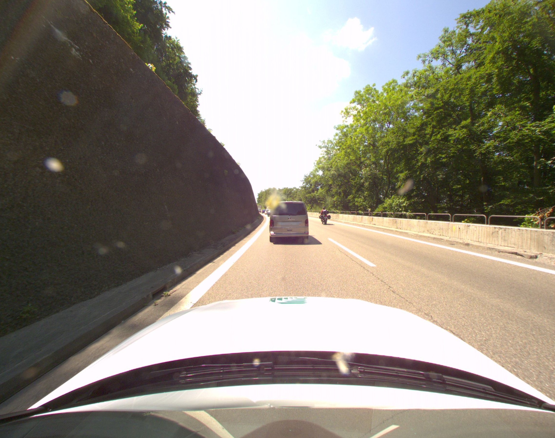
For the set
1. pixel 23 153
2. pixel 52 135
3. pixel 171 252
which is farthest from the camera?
pixel 171 252

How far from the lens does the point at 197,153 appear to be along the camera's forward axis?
37.4 feet

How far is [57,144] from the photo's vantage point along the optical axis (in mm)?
4067

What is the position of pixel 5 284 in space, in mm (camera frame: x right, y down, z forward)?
(-3153, 743, 2883)

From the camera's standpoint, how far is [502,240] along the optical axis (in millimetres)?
8453

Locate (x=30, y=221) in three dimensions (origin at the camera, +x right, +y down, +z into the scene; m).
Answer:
(-3.34, 0.03, 3.30)

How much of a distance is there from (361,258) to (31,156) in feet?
24.8

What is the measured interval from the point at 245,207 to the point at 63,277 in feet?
61.1

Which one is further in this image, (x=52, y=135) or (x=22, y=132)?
(x=52, y=135)

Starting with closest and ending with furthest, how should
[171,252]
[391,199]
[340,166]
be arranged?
1. [171,252]
2. [391,199]
3. [340,166]

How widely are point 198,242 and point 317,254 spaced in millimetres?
4261

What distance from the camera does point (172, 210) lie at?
7321 mm

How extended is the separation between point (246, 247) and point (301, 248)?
2231 mm

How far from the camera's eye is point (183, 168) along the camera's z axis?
912cm

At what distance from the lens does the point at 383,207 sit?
2660 centimetres

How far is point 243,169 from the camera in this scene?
1257 inches

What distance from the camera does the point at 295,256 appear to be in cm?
776

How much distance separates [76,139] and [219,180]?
10.3 m

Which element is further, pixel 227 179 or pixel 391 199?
pixel 391 199

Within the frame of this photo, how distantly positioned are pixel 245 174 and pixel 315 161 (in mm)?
26668

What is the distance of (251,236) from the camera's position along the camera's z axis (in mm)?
13937

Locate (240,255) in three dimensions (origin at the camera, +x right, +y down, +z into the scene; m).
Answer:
(-1.26, 1.21, 8.23)

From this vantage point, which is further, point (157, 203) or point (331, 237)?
point (331, 237)
